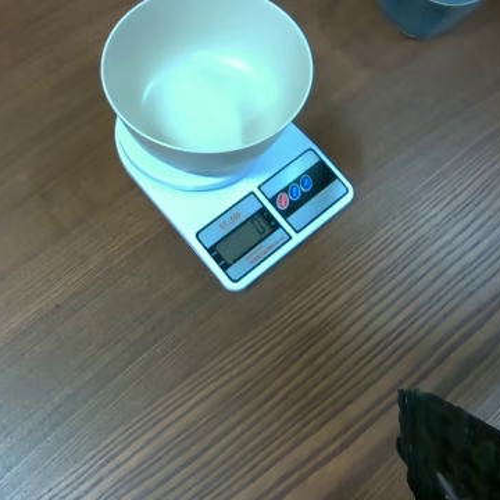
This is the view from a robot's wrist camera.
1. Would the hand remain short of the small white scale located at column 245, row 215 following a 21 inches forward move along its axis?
no
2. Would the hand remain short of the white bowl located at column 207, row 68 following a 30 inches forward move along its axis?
no
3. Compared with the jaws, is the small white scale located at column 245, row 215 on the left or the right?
right
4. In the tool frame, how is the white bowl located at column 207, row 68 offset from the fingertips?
0.3 inches right, 1.6 inches up, 15.2 inches forward
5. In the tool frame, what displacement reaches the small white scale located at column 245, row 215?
1.6 inches right, 2.9 inches down, 11.8 inches forward
